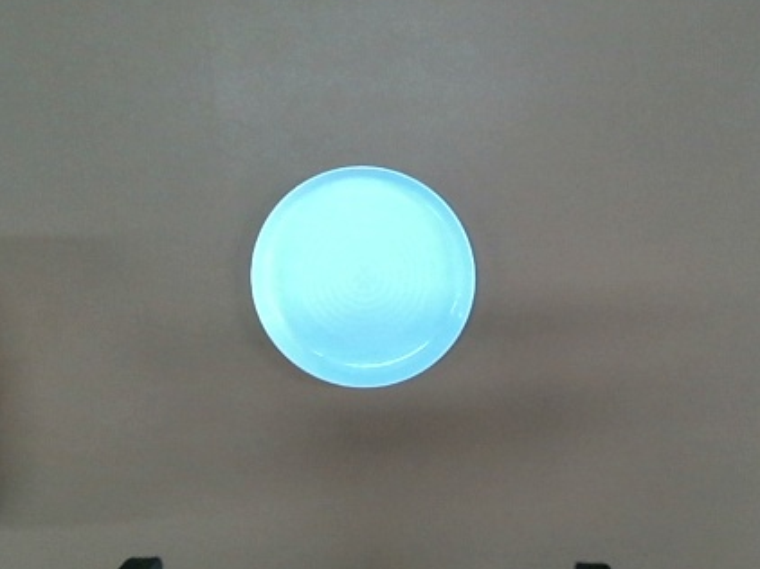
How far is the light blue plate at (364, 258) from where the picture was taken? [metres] 0.584 m
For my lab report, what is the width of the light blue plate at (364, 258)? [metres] 0.184 m
